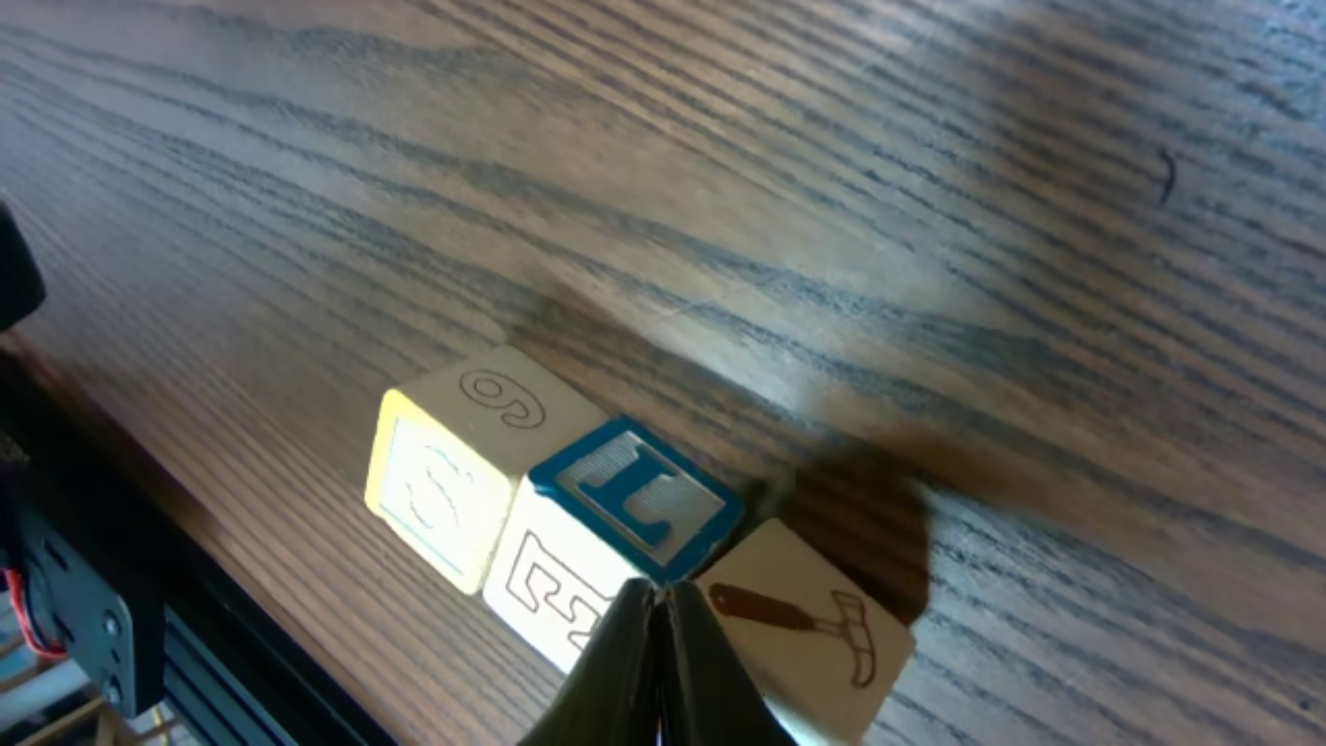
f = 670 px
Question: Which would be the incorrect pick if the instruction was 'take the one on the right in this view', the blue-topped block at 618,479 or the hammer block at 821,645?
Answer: the blue-topped block

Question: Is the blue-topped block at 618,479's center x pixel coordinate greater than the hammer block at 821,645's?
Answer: no

